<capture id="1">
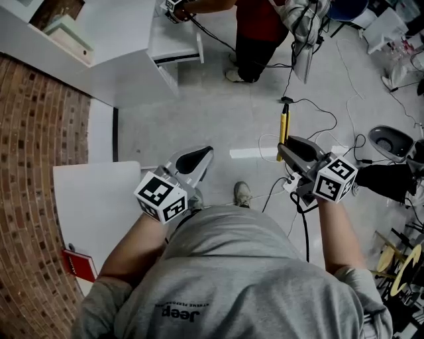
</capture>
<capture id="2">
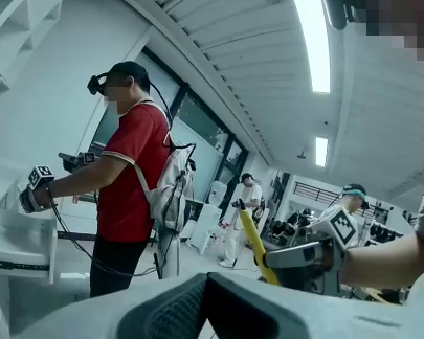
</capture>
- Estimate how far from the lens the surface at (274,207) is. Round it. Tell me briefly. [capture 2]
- The depth is 4.3 metres.
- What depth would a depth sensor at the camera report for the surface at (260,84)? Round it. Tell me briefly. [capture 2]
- 2.3 metres, roughly.
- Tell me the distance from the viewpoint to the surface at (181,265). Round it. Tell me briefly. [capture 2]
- It's roughly 1.9 metres from the lens.
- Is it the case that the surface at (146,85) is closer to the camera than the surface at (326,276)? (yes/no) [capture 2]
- no
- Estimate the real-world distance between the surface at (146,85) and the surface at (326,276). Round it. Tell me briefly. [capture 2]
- 0.9 metres
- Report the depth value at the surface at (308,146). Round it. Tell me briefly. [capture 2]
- About 3.3 metres from the camera.
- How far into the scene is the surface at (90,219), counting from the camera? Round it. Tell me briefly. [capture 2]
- About 1.5 metres from the camera.
